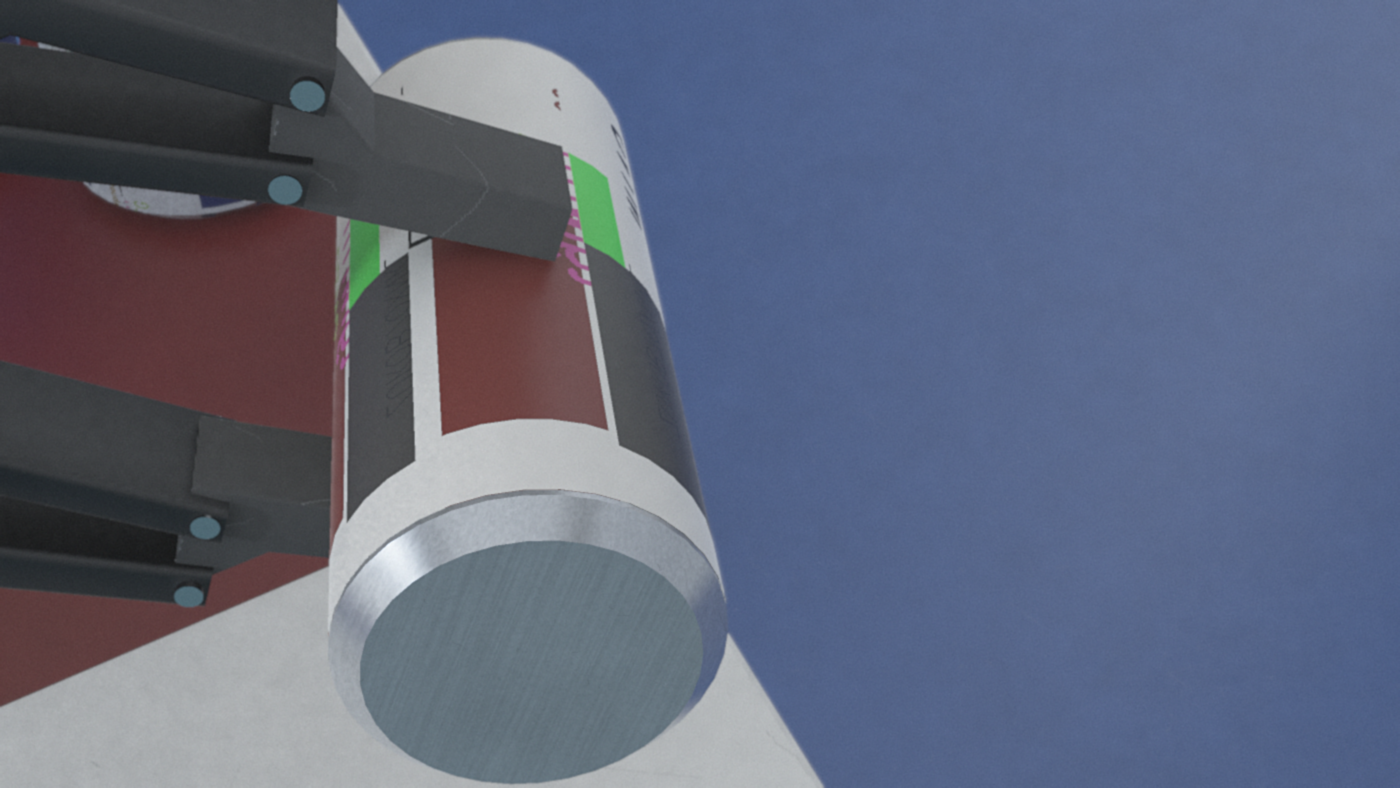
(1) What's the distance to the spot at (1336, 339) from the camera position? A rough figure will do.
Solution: 1490 mm.
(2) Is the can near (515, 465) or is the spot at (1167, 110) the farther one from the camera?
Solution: The spot at (1167, 110).
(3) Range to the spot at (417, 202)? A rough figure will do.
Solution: 263 mm.
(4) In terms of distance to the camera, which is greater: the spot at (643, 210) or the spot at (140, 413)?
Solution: The spot at (643, 210).
